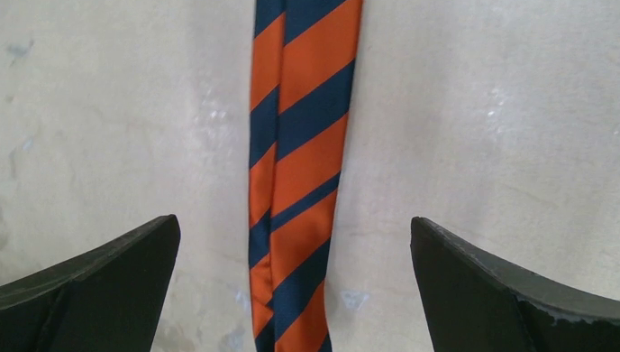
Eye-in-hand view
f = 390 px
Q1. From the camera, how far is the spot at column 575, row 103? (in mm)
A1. 182 millimetres

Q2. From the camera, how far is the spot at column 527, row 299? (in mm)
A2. 75 millimetres

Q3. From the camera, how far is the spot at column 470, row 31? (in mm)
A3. 174 millimetres

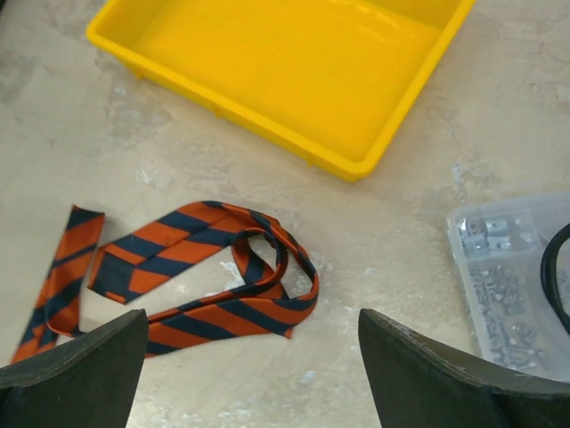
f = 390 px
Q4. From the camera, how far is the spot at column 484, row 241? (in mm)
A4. 387 millimetres

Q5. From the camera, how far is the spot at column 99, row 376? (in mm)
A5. 95 millimetres

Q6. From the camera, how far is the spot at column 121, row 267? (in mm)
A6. 410 millimetres

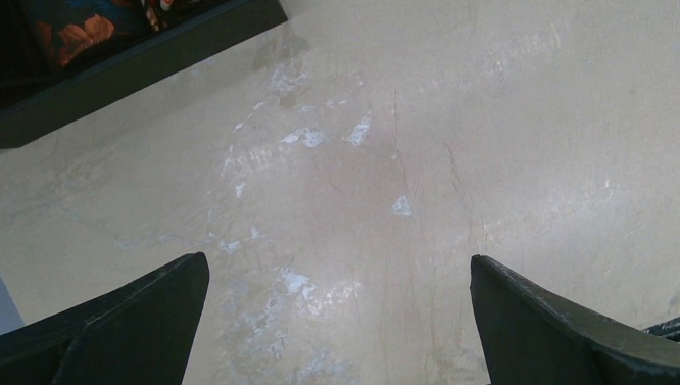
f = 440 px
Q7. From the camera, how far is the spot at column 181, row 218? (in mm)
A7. 371 millimetres

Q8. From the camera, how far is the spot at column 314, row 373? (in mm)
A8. 390 millimetres

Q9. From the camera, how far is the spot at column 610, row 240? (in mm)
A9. 366 millimetres

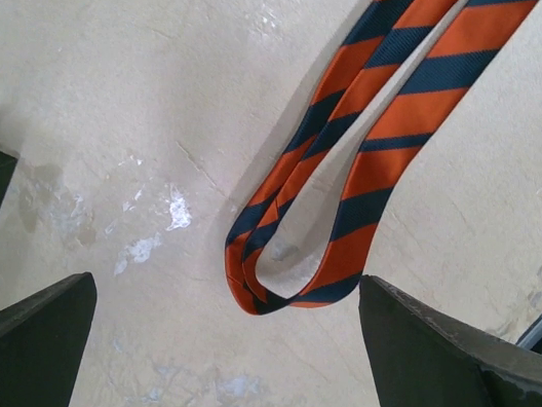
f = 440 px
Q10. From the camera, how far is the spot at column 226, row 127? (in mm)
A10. 266 millimetres

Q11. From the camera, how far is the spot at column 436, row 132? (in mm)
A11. 274 millimetres

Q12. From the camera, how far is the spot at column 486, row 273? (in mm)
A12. 303 millimetres

